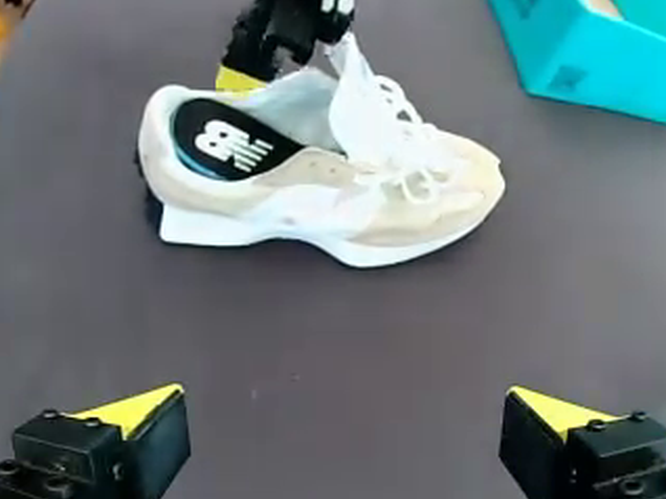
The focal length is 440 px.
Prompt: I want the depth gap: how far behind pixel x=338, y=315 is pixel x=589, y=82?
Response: Around 9.1 cm.

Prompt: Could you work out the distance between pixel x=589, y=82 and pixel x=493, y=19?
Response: Around 16.5 cm.

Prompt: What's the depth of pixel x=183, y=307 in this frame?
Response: Around 32.5 cm.

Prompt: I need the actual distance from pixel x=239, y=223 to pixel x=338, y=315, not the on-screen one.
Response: Around 10.3 cm.

